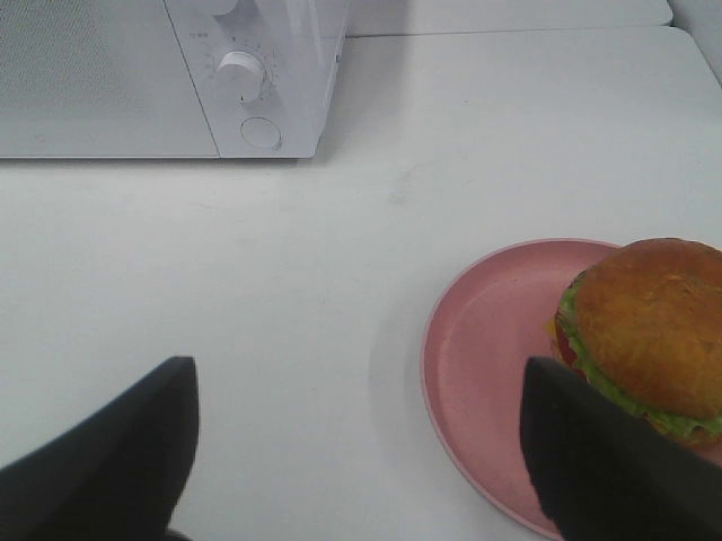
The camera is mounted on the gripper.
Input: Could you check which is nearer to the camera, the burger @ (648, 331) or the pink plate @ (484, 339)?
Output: burger
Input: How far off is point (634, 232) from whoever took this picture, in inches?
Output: 18.0
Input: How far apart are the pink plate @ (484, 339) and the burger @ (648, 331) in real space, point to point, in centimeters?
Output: 13.3
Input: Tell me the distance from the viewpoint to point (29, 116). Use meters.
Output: 0.524
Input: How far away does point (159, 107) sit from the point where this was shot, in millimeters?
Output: 502
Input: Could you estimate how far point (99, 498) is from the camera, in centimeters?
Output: 7.6
